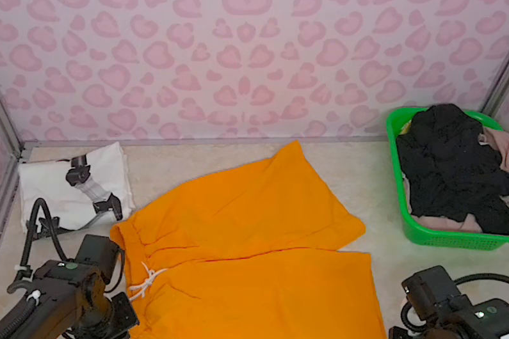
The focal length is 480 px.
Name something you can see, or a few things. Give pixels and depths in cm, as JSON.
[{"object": "pink beige garment", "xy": [507, 145], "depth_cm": 105.5}, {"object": "black garment in basket", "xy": [452, 174], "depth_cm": 102.0}]
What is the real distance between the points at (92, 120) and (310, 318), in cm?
71.5
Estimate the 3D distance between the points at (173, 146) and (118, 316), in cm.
56.1
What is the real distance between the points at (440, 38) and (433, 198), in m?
0.35
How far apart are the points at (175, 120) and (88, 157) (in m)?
0.24
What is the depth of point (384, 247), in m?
1.04
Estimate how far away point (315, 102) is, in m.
1.18
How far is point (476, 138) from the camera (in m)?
1.06
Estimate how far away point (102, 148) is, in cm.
116.6
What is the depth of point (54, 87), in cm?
113.8
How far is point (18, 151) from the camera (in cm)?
125.8
